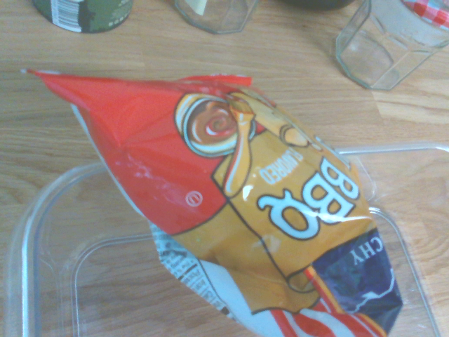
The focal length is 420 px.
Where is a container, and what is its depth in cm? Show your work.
Location: (386, 41)
Endpoints: (352, 17), (417, 66)
Apparent size = sqrt((417 - 352)^2 + (66 - 17)^2) = 81 px
Real size ≈ 6.5 cm
Distance = focal length * real size / apparent size = 420 * 6.5 / 81 = 33.7 cm
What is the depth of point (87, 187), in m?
0.26
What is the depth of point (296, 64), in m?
0.37
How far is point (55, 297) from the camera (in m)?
0.23
